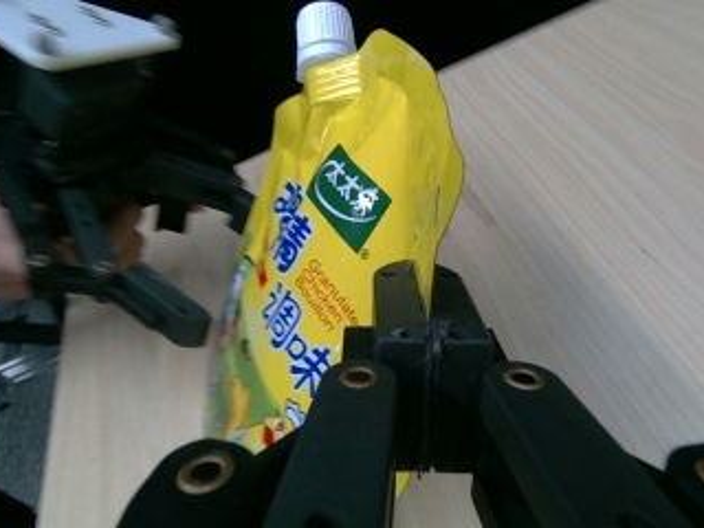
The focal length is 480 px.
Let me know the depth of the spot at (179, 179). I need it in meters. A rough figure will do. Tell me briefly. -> The z-distance from the camera to the spot at (179, 179) is 0.26 meters.
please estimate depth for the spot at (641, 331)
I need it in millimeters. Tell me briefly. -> The spot at (641, 331) appears at a camera distance of 216 millimeters.
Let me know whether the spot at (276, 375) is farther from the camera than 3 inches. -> yep
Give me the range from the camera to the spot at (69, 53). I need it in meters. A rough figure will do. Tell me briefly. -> Along the camera's viewing axis, the spot at (69, 53) is 0.20 meters out.
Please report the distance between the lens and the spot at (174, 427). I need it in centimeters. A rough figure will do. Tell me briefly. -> From the viewpoint of this photo, the spot at (174, 427) is 26 centimeters away.
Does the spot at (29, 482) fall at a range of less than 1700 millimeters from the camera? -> yep
